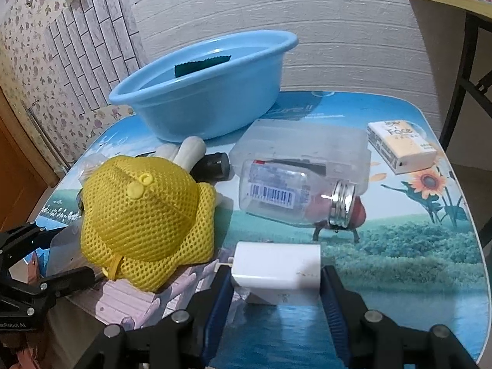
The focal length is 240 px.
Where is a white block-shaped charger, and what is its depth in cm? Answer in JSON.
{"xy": [270, 273], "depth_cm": 11.2}
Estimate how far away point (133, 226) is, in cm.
13.3
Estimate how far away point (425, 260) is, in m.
0.141
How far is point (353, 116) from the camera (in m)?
0.271
